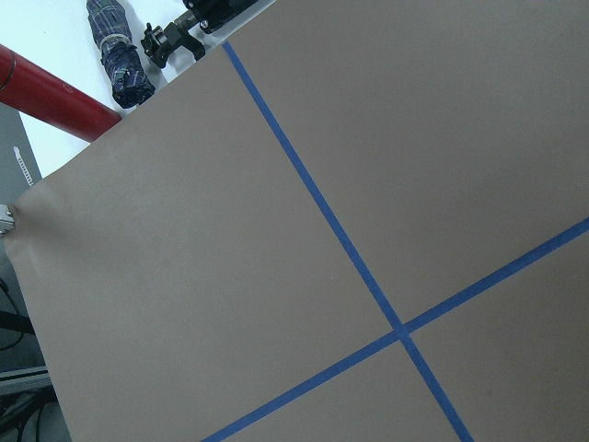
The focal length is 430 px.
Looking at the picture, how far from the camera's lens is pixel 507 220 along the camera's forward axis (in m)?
0.399

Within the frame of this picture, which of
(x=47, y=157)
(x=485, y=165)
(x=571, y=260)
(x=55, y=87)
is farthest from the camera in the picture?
(x=47, y=157)

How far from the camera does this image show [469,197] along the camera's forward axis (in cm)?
41.3

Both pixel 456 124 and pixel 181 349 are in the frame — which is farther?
pixel 181 349

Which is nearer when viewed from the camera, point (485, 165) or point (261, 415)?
point (485, 165)

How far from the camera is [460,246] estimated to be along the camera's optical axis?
0.408m

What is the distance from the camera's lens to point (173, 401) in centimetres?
47.2

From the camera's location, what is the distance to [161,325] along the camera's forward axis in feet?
1.616

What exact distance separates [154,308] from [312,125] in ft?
0.914

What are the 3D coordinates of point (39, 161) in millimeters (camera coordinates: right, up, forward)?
(-411, 99, 686)

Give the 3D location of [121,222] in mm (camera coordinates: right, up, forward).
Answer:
(-217, 1, 534)

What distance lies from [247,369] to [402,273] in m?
0.192

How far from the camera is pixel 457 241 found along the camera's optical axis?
0.410 metres

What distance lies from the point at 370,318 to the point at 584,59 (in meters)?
0.320

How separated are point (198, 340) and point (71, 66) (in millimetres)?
541

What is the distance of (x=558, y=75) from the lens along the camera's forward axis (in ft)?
1.335

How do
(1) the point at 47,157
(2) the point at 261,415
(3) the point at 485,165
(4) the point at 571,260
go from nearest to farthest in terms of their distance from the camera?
(4) the point at 571,260 → (3) the point at 485,165 → (2) the point at 261,415 → (1) the point at 47,157

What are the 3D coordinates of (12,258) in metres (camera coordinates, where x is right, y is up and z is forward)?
(-0.383, -0.047, 0.579)

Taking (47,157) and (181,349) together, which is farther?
(47,157)

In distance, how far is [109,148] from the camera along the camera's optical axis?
55.9 centimetres

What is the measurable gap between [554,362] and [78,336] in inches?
20.25

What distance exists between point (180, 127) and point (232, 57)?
106 mm

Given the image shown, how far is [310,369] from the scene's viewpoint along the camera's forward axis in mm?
432
